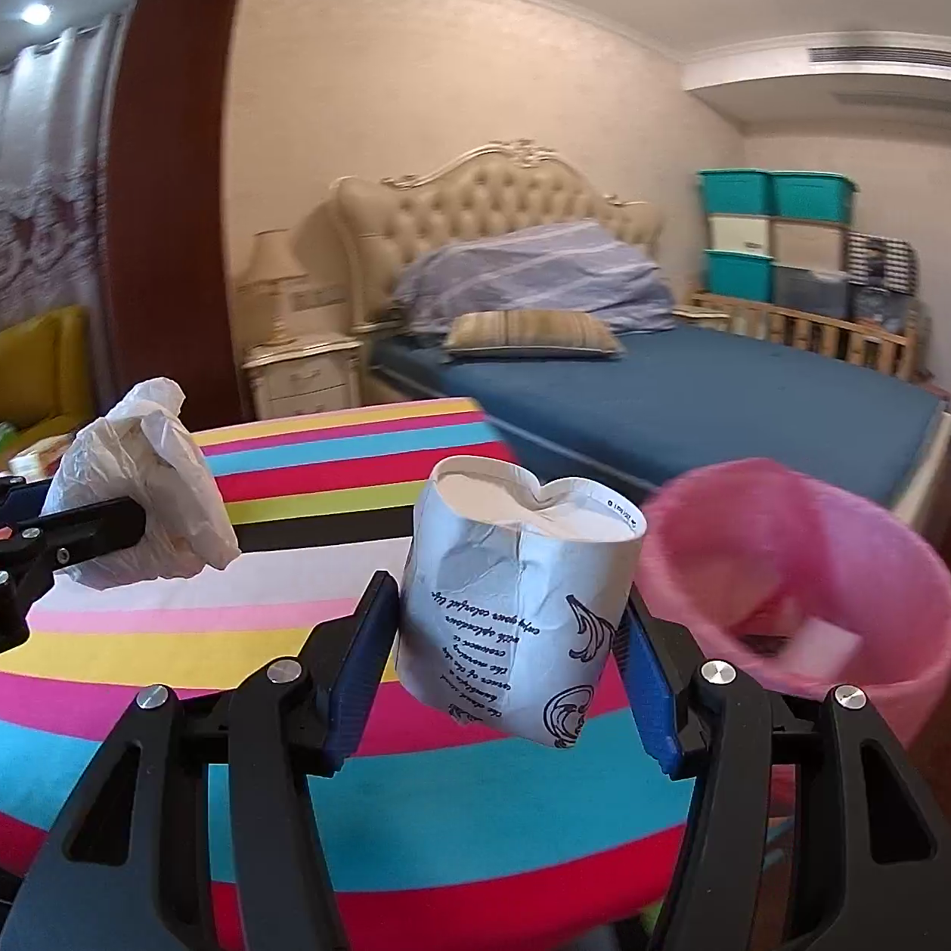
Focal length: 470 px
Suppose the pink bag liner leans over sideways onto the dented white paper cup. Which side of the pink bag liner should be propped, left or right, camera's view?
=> Left.
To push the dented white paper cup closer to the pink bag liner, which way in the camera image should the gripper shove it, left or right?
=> Right.
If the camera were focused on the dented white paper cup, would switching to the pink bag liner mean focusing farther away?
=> Yes.
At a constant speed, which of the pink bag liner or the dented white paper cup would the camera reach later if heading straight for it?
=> The pink bag liner.
